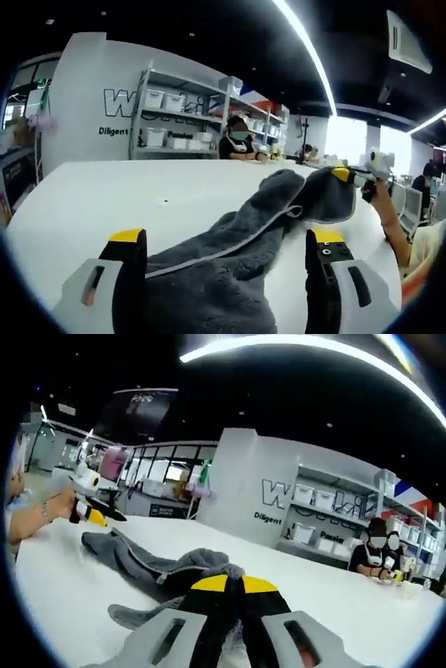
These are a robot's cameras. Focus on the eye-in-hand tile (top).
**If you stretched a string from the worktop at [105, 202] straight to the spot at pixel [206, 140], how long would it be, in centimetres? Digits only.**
234.8

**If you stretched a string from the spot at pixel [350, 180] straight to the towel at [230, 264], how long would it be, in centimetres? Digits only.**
30.5

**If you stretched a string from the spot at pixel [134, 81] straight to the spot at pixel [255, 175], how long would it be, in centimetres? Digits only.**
249.9

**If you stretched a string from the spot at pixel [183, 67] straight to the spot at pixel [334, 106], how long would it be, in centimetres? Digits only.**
439.2

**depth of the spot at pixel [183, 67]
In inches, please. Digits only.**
95.4

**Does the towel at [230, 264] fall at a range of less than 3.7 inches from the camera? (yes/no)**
No.

